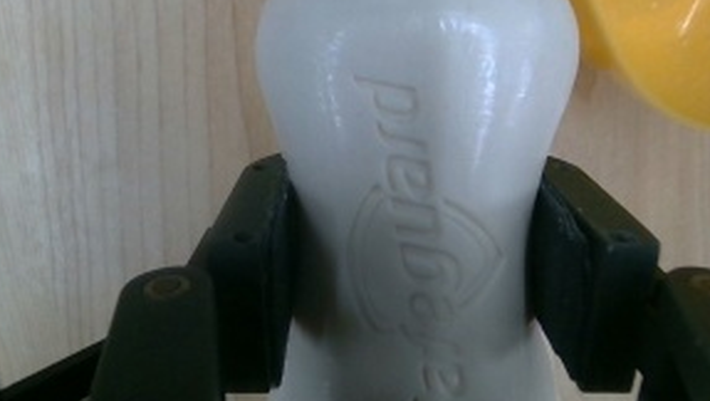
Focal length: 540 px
Prompt: Which of these two is further from the camera: the surface at 186,144, the white bottle at 416,179? Reply in plain English.
Response: The surface at 186,144 is the farther one.

Prompt: The surface at 209,68: more than 400 millimeters from the lens or not?
Response: Nope

Prompt: how far the surface at 622,176 from the white bottle at 416,179
Use millimeters. Reply in plain English.
Response: Estimated: 120 millimeters.

Prompt: Could you check which is nearer to the camera, the surface at 622,176 or the surface at 523,132? Reply in plain English.
Response: The surface at 523,132 is nearer.

Prompt: How far away does the surface at 315,275 sit from the point where this was shot, in millimeters? Reply in plain English.
Response: 88 millimeters or so.

Prompt: Give me the depth of the surface at 23,127. Use millimeters. Reply in plain English.
Response: I'd say 171 millimeters.

